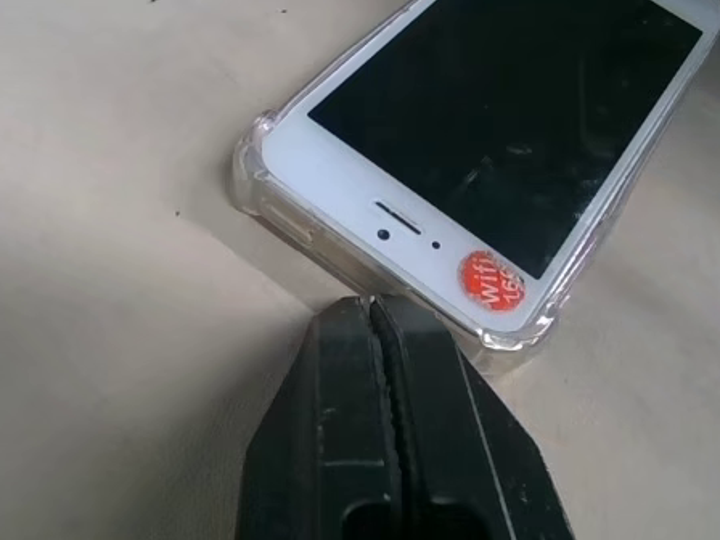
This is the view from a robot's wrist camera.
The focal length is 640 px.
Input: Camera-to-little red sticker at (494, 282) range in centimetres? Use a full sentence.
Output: The camera sees the little red sticker at (494, 282) at a depth of 10.7 cm.
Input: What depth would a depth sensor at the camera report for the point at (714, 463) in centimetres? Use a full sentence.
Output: The depth of the point at (714, 463) is 10.7 cm.
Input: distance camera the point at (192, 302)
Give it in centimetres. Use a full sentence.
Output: The camera depth at the point at (192, 302) is 10.0 cm.
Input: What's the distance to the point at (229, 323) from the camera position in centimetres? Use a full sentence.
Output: The range from the camera to the point at (229, 323) is 10.0 cm.
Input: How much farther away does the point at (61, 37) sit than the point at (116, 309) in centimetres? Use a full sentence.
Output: The depth of the point at (61, 37) minus the depth of the point at (116, 309) comes out to 2.3 cm.
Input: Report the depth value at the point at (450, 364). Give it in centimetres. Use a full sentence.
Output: Seen from the camera, the point at (450, 364) lies at a depth of 7.6 cm.
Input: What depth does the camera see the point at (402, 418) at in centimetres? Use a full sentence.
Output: The camera is separated from the point at (402, 418) by 6.6 cm.
